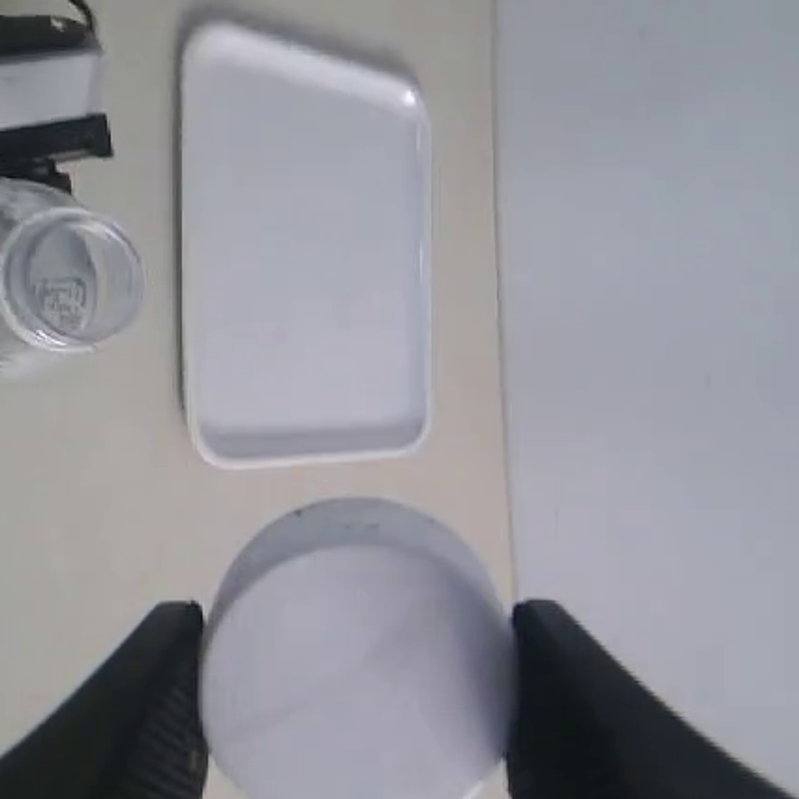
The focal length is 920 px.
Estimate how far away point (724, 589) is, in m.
0.582
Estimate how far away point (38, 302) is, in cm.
29.8
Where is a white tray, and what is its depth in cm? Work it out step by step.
Pixel: (302, 141)
Edges: (305, 47), (305, 460)
Apparent size = 460 - 47 = 413 px
Real size ≈ 26.4 cm
Depth = focal length × real size / apparent size = 920 × 26.4 / 413 = 58.8 cm
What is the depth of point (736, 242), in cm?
55.6
